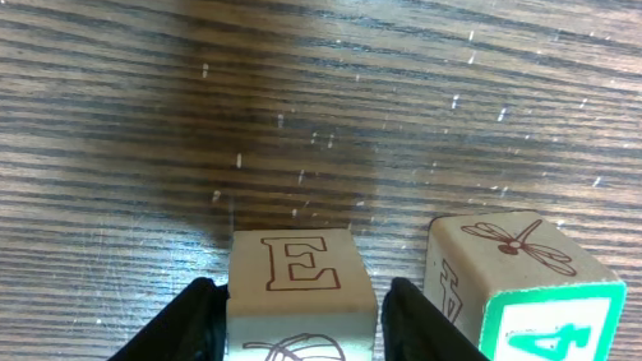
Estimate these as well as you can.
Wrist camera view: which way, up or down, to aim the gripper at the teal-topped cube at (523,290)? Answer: up
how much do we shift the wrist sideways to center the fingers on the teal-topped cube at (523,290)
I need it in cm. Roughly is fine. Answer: 5 right
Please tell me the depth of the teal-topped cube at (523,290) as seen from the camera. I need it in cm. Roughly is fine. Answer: 8
